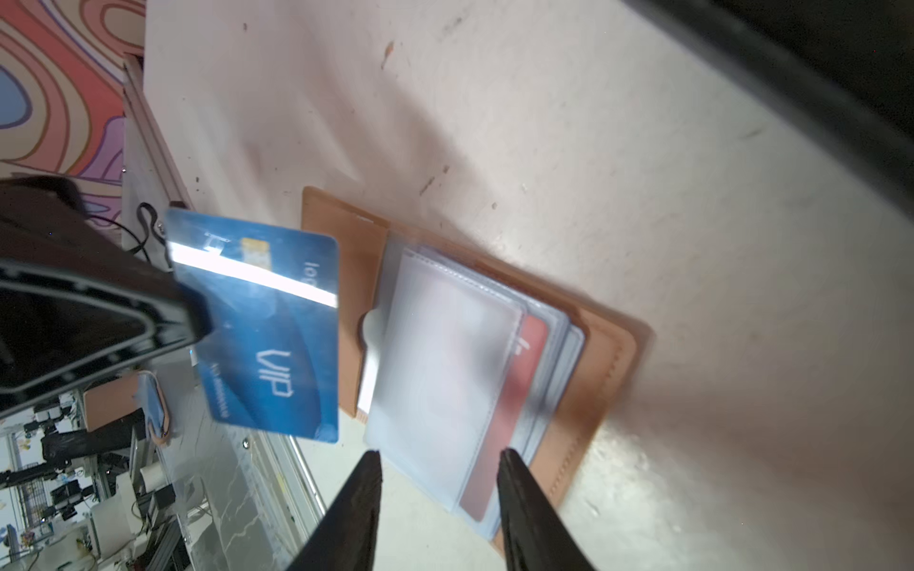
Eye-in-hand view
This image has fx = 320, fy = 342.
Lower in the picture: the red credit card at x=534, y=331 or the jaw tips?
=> the jaw tips
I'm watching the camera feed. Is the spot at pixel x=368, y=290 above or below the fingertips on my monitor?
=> above
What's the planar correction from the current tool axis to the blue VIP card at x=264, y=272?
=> left: 0.054 m, up: 0.045 m
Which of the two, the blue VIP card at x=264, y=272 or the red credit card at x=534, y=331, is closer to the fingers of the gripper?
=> the red credit card
